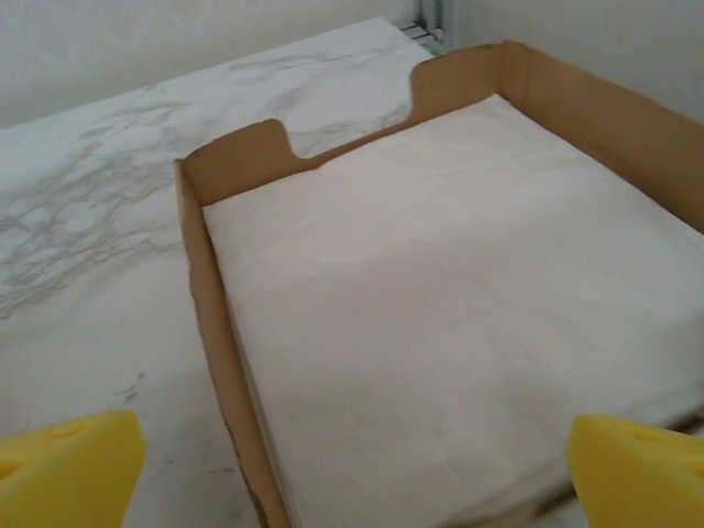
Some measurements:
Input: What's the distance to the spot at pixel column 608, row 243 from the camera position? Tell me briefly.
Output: I'd estimate 7.4 inches.
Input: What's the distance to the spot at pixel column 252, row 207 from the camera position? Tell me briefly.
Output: I'd estimate 9.5 inches.
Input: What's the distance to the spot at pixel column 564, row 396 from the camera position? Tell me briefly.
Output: I'd estimate 5.8 inches.
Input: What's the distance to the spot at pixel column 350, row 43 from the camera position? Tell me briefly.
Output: I'd estimate 16.8 inches.
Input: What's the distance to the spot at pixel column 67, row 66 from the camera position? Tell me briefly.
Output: I'd estimate 16.5 inches.
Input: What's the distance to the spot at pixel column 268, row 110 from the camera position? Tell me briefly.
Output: I'd estimate 14.2 inches.
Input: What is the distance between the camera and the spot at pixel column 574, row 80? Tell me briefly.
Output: Around 8.9 inches.
